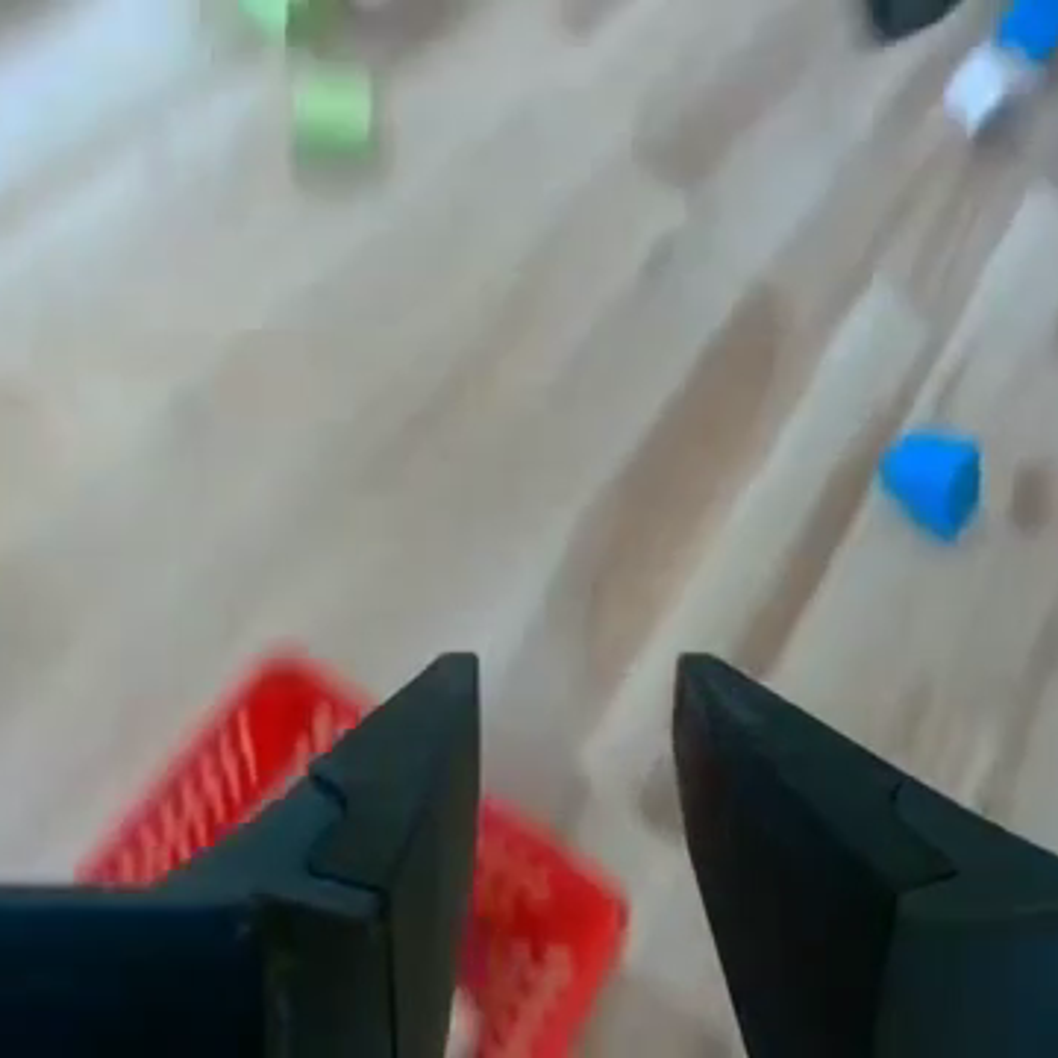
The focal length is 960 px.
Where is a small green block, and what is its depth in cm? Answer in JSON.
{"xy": [330, 89], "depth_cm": 38.1}
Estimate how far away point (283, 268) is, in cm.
36.0
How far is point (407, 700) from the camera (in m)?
0.091
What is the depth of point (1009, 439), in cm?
42.6
